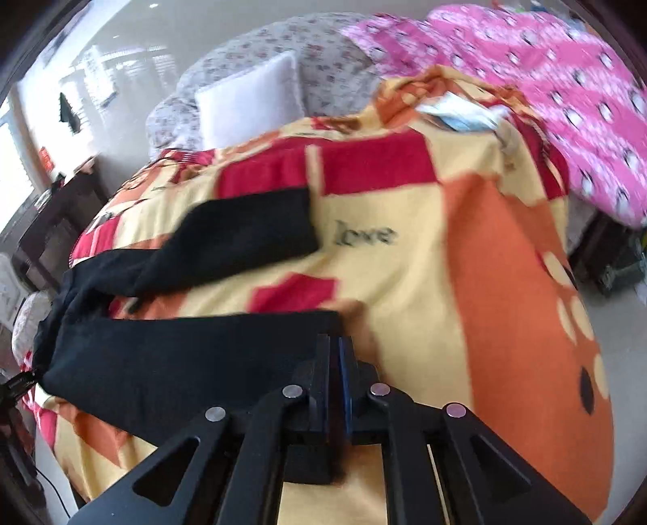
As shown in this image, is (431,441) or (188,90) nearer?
(431,441)

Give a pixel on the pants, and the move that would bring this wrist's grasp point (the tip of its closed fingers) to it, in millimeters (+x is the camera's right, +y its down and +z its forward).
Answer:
(182, 355), offset (-118, 26, 38)

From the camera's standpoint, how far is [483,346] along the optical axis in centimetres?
13.1

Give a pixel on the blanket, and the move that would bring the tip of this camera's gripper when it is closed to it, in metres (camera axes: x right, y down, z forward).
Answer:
[505,282], offset (0.125, -0.033, 0.016)

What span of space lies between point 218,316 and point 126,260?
0.683 ft

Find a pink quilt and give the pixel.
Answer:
(566, 93)

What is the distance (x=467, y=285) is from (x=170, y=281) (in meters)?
0.27

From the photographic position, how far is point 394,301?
0.560 ft

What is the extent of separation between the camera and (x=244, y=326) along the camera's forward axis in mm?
174

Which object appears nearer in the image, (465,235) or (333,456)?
(333,456)

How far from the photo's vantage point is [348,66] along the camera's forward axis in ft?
2.06

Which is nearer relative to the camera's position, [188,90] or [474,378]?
[474,378]

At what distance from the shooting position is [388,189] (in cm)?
23.5

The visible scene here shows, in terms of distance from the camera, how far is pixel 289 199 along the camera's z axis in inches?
8.88

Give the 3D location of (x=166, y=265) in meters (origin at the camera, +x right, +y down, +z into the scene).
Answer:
(-0.163, -0.012, 0.213)

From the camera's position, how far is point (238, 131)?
641mm

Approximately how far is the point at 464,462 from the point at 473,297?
0.433 ft

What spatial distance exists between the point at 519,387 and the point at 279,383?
149 mm

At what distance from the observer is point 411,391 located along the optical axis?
13.1 centimetres

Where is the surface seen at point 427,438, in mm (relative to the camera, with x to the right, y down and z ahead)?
(31, 50, 61)
